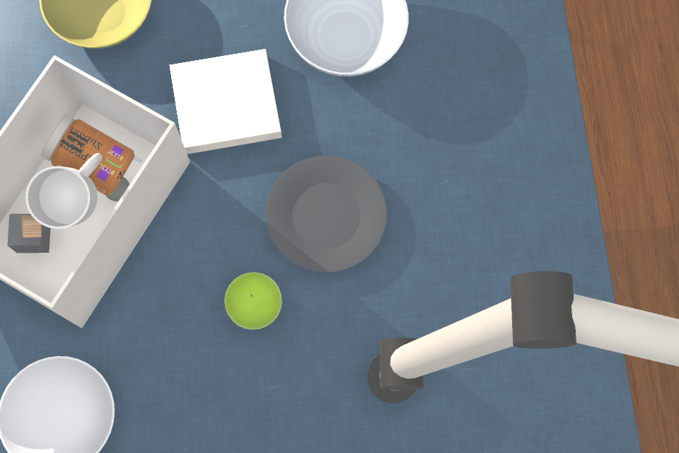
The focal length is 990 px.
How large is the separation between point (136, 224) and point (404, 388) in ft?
1.52

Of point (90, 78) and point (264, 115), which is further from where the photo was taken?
point (264, 115)

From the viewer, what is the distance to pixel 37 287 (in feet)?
4.82

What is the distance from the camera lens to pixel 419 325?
4.822ft

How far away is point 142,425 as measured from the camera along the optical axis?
142.4 centimetres

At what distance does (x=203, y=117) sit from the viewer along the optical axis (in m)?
1.51

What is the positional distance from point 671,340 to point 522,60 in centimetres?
77.9

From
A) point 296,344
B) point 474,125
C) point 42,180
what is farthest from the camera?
point 474,125

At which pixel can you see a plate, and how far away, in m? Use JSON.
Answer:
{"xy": [326, 214], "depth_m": 1.506}

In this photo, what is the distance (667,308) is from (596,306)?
1305mm

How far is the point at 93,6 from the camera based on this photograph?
1.59 m

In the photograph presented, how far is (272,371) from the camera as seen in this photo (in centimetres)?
144.8

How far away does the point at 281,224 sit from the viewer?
4.897ft

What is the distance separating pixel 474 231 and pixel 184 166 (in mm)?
455

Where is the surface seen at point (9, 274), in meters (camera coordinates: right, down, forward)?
(-0.493, 0.071, 1.473)

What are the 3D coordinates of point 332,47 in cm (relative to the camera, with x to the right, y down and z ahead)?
(-1.1, -28.7, 157.8)

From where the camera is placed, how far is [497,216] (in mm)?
1516

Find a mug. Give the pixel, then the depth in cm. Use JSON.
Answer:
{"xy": [63, 195], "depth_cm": 139.3}

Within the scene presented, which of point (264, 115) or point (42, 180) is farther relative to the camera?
point (264, 115)
